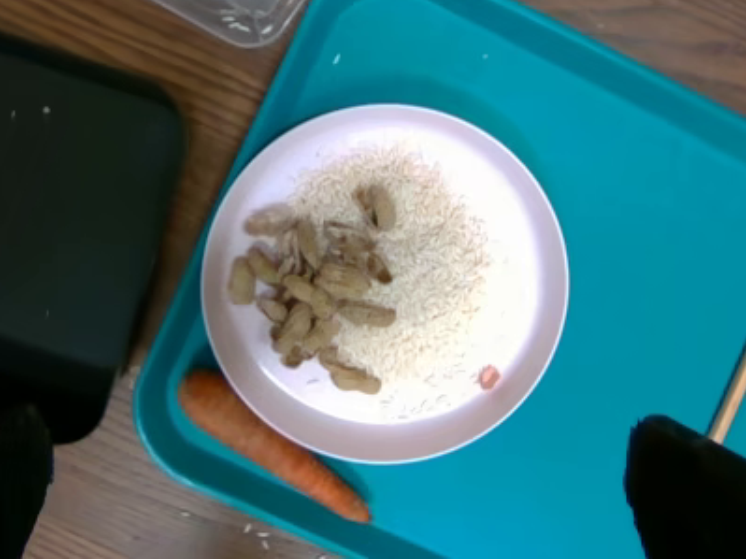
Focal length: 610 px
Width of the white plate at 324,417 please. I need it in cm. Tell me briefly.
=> Somewhere near 18.7 cm.
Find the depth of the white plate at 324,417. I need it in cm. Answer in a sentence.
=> The camera is 33.1 cm from the white plate at 324,417.
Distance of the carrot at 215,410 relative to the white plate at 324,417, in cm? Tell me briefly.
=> About 5.9 cm apart.
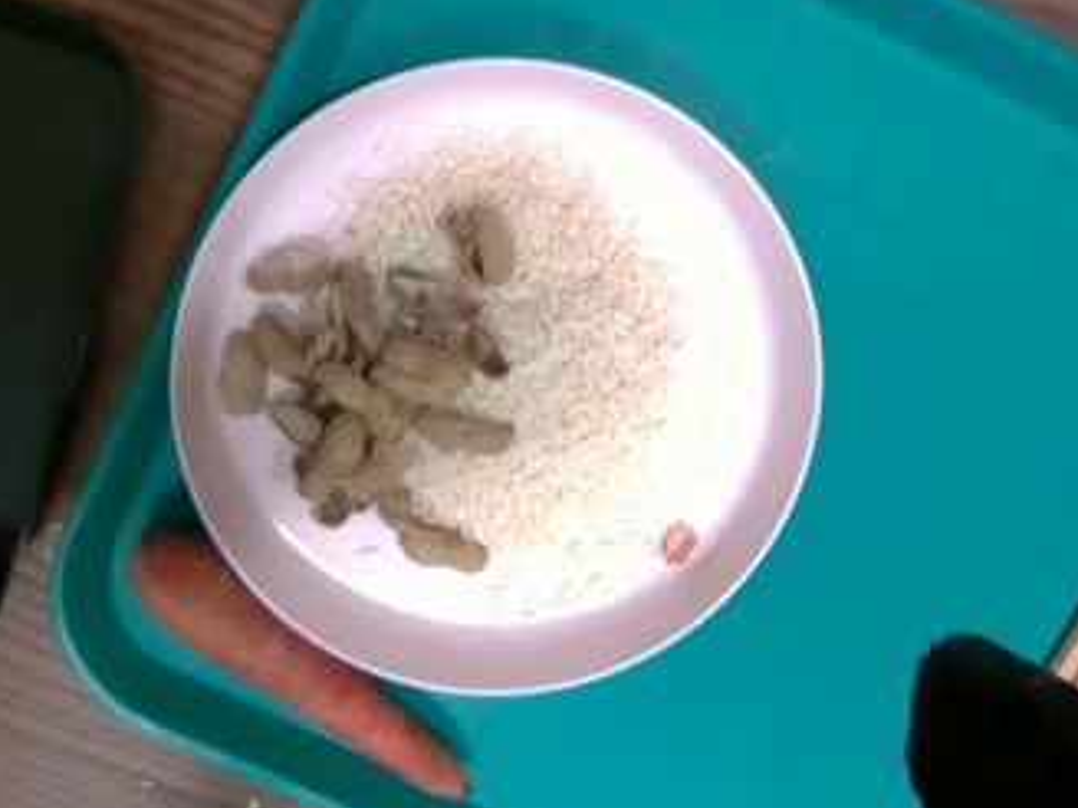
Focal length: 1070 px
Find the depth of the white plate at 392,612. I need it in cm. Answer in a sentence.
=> The camera is 33.1 cm from the white plate at 392,612.
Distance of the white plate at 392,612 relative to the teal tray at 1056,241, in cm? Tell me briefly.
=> About 23.0 cm apart.
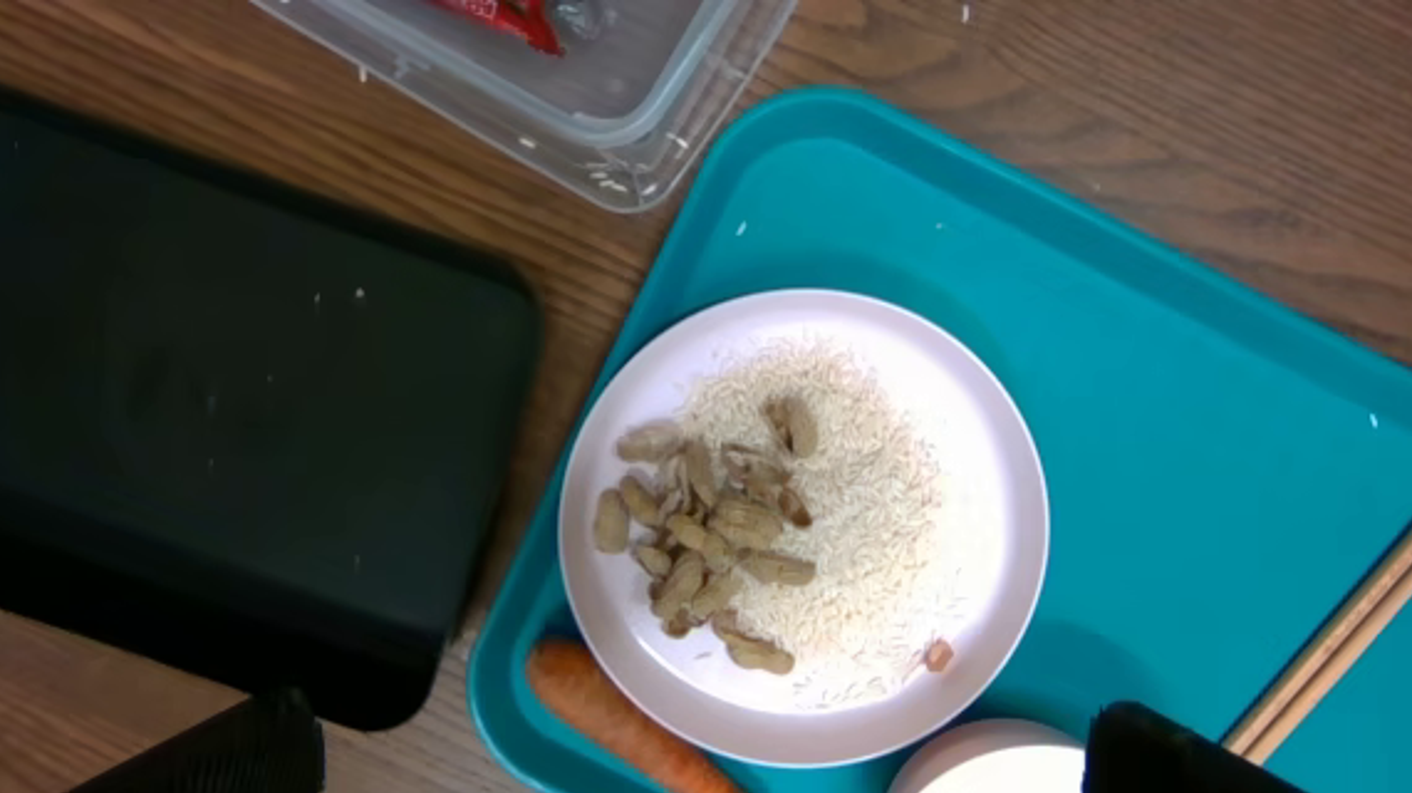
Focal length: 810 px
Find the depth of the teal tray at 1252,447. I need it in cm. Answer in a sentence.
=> The camera is 31.6 cm from the teal tray at 1252,447.
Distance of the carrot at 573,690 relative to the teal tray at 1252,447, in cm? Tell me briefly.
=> About 28.4 cm apart.
